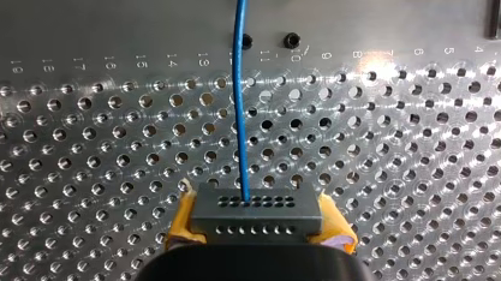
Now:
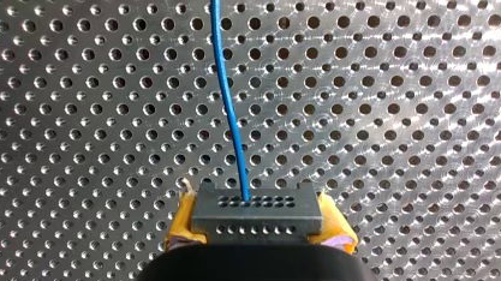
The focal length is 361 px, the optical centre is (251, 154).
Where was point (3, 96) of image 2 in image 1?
out of view
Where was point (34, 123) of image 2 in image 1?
out of view
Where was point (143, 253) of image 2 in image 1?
out of view
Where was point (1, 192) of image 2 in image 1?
out of view
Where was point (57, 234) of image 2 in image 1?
out of view
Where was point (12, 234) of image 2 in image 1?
out of view
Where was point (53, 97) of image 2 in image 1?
out of view
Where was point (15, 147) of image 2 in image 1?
out of view
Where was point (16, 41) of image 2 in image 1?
out of view
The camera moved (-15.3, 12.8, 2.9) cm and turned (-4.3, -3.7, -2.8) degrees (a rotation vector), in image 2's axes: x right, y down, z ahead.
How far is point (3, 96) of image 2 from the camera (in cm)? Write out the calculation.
In image 1: out of view, so can't triangulate
Depth ≈ 27.7 cm
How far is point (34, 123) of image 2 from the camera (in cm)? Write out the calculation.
In image 1: out of view, so can't triangulate
Depth ≈ 28.3 cm
